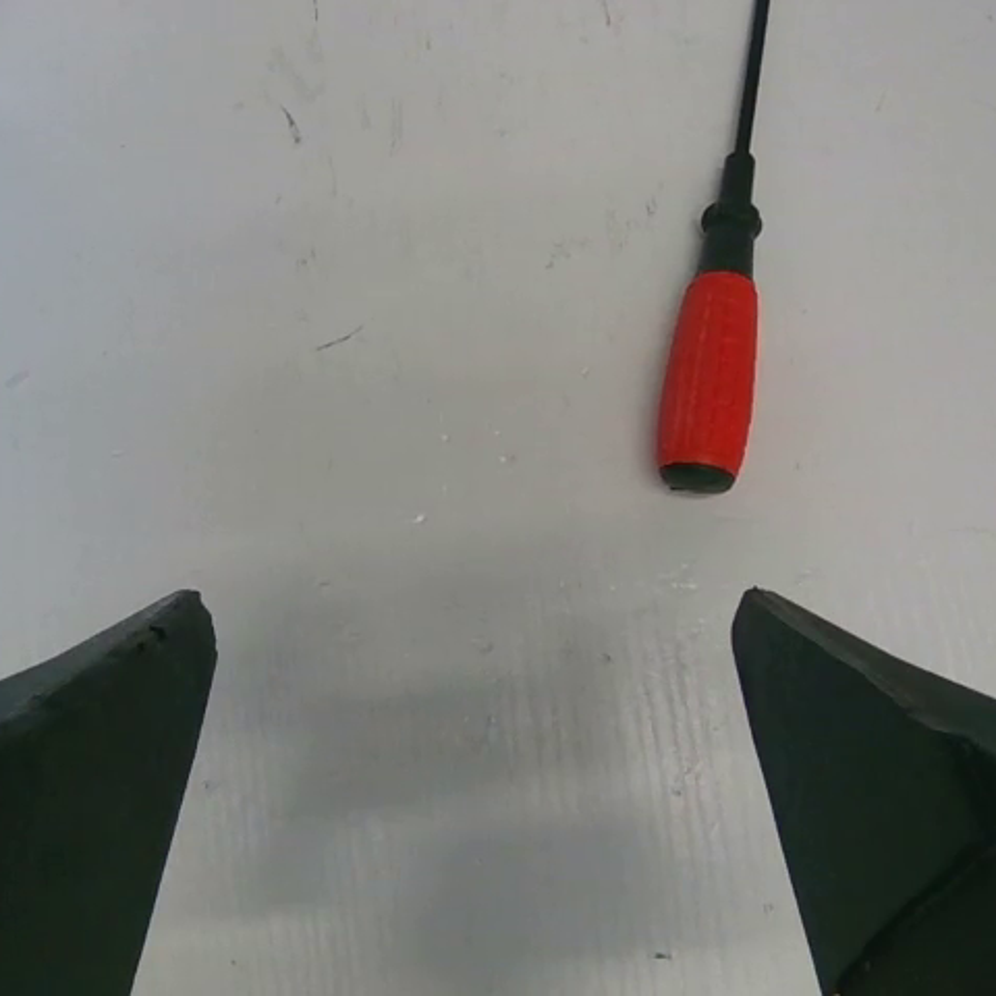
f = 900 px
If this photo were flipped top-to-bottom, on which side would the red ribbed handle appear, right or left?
Right

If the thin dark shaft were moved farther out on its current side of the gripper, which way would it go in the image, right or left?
Right

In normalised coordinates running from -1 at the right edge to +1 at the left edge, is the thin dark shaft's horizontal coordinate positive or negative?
Negative

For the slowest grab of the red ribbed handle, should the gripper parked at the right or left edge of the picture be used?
Left

